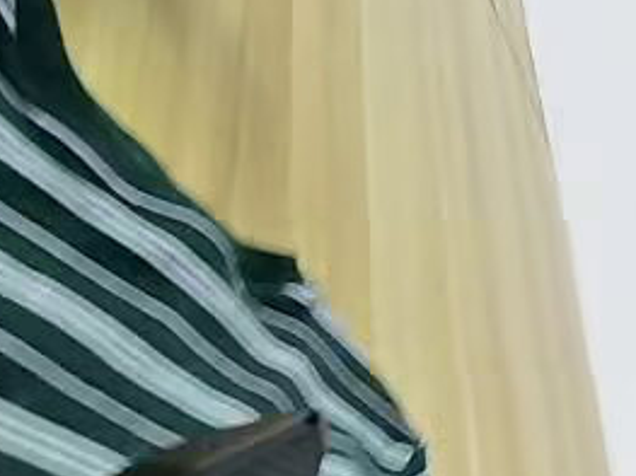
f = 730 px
Q1. For this image, is the camera closer to the spot at pixel x=259, y=431 or not, when compared with the spot at pixel x=153, y=382?
A1. yes

Q2. For this image, is the camera closer to the spot at pixel x=68, y=95 or not, when compared with the spot at pixel x=233, y=8?
A2. yes

Q3. For this image, is the camera closer to the spot at pixel x=579, y=119 or not, when compared with the spot at pixel x=187, y=242?
A3. no

Q4. I want to know how far the spot at pixel x=117, y=15 is from the camera.
A4. That's 28.2 cm.

